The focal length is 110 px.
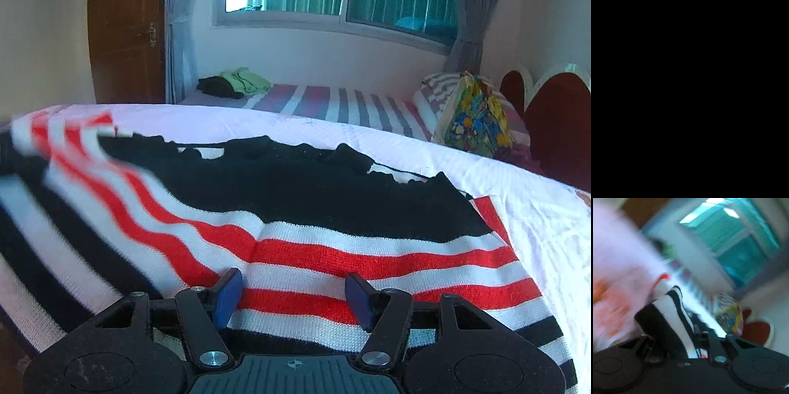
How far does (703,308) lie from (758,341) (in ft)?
4.24

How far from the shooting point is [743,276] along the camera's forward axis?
6.351 feet

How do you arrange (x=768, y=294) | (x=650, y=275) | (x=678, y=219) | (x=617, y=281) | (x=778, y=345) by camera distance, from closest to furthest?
(x=617, y=281)
(x=650, y=275)
(x=778, y=345)
(x=678, y=219)
(x=768, y=294)

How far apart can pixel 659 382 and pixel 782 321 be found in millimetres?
1836

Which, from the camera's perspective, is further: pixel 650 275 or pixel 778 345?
pixel 778 345

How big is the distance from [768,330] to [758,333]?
0.15 meters

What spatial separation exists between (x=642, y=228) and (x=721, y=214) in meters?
1.32

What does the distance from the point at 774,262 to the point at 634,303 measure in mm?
2231

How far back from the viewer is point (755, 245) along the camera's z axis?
5.452 feet

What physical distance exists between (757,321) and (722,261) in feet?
3.83

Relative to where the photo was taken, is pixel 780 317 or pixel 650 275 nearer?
pixel 650 275

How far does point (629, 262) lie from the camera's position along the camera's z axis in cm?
26.7

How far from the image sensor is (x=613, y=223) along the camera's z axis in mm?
293

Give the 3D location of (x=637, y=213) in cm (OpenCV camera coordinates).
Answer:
(-93.1, -147.6, 142.4)

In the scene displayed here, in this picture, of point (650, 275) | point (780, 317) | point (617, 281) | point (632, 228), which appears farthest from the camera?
point (780, 317)

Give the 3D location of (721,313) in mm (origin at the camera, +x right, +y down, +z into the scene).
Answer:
(396, 219, 1412)

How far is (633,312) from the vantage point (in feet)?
0.64

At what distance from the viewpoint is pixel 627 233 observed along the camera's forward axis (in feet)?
1.13

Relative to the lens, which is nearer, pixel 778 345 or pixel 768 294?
pixel 778 345

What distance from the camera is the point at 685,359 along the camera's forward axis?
6.0cm

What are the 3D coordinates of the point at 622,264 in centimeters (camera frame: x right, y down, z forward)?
(-17.2, -8.2, 23.8)

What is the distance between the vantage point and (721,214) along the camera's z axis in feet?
4.92

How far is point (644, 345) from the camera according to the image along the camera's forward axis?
0.07 metres
